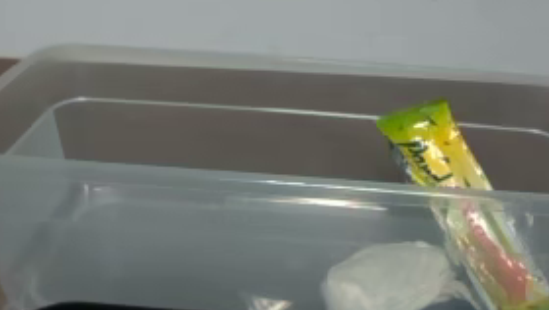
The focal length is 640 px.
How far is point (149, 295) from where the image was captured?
0.333 m

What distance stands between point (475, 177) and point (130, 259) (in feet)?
0.602

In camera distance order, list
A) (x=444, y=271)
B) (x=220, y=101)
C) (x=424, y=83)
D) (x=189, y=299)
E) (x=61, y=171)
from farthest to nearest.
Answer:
(x=220, y=101) > (x=424, y=83) > (x=189, y=299) > (x=444, y=271) > (x=61, y=171)

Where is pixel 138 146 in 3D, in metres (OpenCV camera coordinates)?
(-0.085, -0.005, 0.410)

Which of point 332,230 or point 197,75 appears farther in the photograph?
point 197,75

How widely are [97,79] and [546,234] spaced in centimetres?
26.9

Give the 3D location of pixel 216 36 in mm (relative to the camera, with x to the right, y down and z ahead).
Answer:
(-54, -112, 611)

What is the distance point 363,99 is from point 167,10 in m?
0.291

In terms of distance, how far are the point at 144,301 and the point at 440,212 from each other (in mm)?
163

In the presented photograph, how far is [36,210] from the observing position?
29.5 cm

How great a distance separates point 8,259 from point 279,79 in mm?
176

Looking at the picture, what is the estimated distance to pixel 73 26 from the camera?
62.4 cm

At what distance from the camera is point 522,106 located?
0.360m

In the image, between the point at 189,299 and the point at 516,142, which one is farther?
the point at 516,142

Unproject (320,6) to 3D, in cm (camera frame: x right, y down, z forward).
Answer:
(4.3, -13.5, 58.5)

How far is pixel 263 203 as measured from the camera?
278 millimetres

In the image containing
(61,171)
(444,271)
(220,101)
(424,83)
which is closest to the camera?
(61,171)

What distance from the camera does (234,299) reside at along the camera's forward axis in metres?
0.327

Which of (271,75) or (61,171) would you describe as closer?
(61,171)

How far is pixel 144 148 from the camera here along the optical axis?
1.347 feet

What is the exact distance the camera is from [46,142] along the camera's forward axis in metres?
0.375

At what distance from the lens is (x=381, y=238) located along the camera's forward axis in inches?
11.14

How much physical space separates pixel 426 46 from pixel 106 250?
1.270 feet
